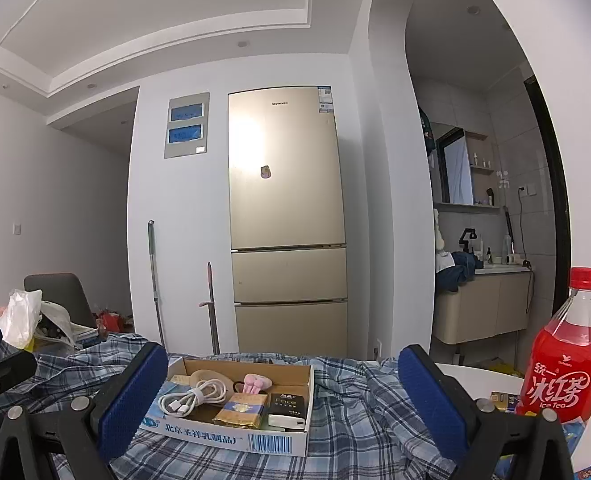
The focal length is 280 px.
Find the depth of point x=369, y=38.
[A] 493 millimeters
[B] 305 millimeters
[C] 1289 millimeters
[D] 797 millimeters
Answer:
[C] 1289 millimeters
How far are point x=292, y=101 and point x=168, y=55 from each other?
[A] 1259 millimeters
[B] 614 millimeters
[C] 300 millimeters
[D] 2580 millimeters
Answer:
[A] 1259 millimeters
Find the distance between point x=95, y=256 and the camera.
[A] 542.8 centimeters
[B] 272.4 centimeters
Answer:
[B] 272.4 centimeters
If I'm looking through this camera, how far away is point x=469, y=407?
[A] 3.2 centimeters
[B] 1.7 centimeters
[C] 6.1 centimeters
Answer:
[C] 6.1 centimeters
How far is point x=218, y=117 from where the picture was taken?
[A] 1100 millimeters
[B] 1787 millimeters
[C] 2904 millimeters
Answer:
[B] 1787 millimeters
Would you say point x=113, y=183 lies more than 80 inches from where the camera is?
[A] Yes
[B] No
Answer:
[A] Yes
